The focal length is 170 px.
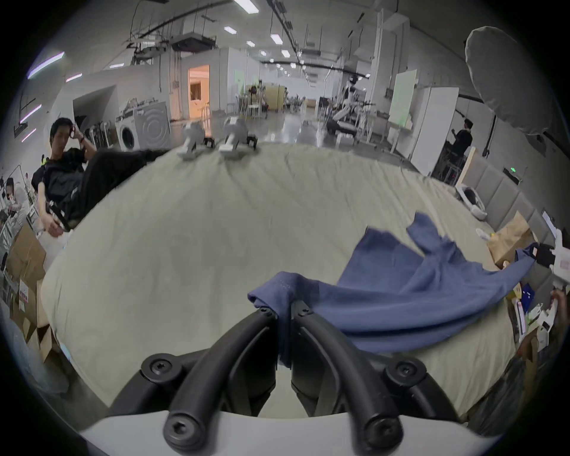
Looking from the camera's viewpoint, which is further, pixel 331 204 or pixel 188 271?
pixel 331 204

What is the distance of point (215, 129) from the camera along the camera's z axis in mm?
3480

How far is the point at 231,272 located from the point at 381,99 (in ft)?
19.429

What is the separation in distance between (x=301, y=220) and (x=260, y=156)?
0.449 metres

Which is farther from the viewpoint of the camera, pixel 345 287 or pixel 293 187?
pixel 293 187

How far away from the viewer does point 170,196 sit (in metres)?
0.435

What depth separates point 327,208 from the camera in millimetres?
451

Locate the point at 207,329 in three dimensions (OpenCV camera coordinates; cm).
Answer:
(-11.1, 14.5, 19.8)

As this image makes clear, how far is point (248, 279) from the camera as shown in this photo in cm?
27.3

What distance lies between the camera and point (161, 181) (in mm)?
508

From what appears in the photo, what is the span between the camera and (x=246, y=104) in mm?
4683

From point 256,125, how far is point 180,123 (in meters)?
3.037

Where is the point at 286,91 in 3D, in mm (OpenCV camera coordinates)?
(62, -5163, 4978)

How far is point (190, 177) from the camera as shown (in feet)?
1.746

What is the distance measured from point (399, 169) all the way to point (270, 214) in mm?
886

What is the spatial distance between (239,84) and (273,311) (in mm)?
7425

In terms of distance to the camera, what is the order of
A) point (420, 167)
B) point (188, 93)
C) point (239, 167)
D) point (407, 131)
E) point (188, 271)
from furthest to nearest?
point (188, 93) → point (407, 131) → point (420, 167) → point (239, 167) → point (188, 271)

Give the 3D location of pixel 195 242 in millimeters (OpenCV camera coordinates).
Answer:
(-184, 29, 316)

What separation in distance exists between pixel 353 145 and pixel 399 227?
3.299 m

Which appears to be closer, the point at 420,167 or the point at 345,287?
the point at 345,287

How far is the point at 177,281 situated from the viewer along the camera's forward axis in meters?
0.246

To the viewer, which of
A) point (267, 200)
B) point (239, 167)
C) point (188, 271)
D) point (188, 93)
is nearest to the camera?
point (188, 271)

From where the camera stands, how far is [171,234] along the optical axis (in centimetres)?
32.5
